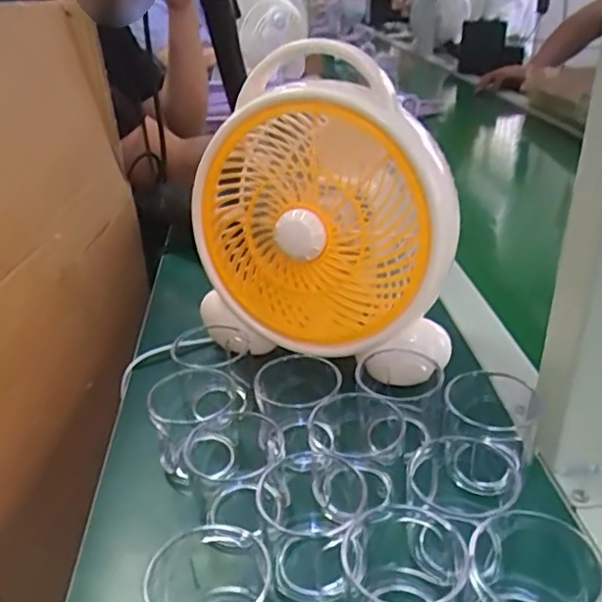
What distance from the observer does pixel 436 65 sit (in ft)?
7.249

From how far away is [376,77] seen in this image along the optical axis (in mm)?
412

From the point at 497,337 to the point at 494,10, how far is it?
251.8 centimetres

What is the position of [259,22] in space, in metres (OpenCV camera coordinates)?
(-0.117, -0.783, 1.694)

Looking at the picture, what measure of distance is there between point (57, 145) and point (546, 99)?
0.938 metres

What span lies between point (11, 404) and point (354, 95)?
0.549m

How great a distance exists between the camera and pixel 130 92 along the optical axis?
864 millimetres

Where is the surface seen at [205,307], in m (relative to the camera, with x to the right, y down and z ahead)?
(-0.086, 0.006, 0.541)

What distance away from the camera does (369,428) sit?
0.441 m

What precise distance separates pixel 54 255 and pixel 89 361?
133mm

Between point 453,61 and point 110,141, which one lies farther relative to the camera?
point 453,61

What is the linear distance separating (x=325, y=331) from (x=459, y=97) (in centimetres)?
155.6

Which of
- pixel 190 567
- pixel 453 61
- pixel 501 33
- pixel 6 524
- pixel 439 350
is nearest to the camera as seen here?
pixel 190 567

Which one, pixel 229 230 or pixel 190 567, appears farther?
pixel 229 230

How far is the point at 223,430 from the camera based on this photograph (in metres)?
0.435

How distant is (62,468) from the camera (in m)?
0.682

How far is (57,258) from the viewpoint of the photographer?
72.2 cm

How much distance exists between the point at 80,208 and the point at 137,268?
0.309 ft

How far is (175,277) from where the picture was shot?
728 millimetres

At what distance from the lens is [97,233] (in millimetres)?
719

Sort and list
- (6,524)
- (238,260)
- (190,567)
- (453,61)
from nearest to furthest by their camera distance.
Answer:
(190,567) < (238,260) < (6,524) < (453,61)

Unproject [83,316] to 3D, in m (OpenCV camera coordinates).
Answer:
(-0.261, 0.018, 0.726)

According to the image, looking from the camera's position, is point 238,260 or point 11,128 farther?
point 11,128
